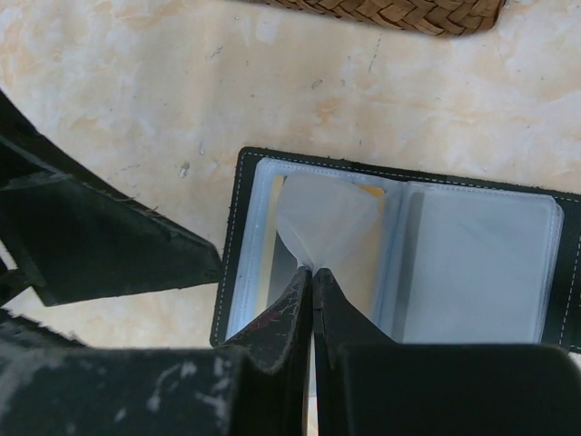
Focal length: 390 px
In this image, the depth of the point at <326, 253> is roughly 14.9 cm.
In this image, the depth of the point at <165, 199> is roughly 22.5 cm.
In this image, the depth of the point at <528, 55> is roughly 15.5 cm.
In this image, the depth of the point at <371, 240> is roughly 17.1 cm.
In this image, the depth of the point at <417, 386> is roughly 3.0 cm.
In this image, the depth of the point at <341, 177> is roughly 18.2 cm.
